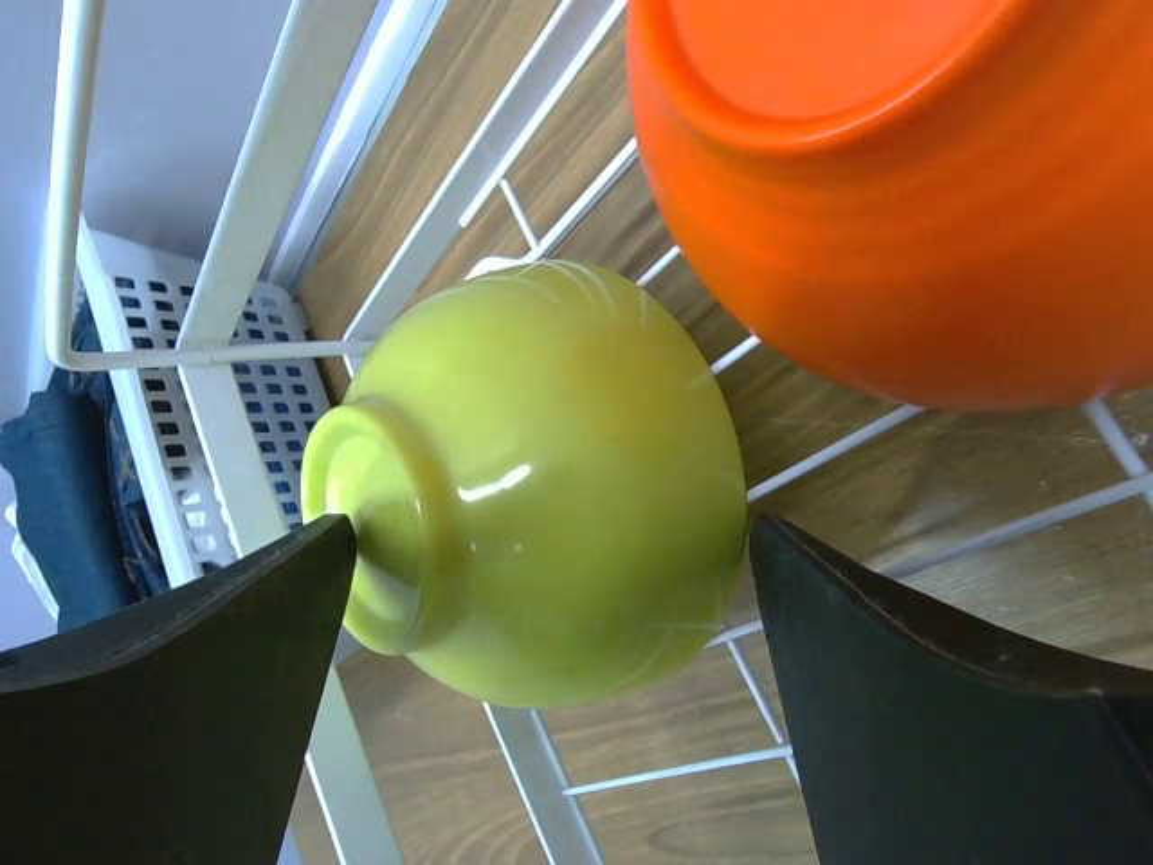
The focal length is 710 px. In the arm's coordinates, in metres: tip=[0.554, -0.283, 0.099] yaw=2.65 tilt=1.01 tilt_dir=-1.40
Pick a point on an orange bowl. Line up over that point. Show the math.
Orange bowl: pixel (903, 184)
Going straight down, the gripper lands at: (551, 530)
Error right in the image ~ 0.075 m
Error up in the image ~ 0.057 m
Image right, in the arm's axes = (cos(yaw), sin(yaw)) = (cos(2.65), sin(2.65)) = (-0.882, 0.472)
Image up, in the arm's axes = (-sin(yaw), cos(yaw)) = (-0.472, -0.882)
Move = error right * image right + error up * image up = 0.075 * (-0.882, 0.472) + 0.057 * (-0.472, -0.882) = (-0.093, -0.015) m
Target = tip + move = (0.554, -0.283) + (-0.093, -0.015) = (0.461, -0.298) m
Distance to move = sqrt((-0.093)**2 + (-0.015)**2) = 0.094 m
Already lined up (within 0.02 m)? 0.094 >= 0.02, so no
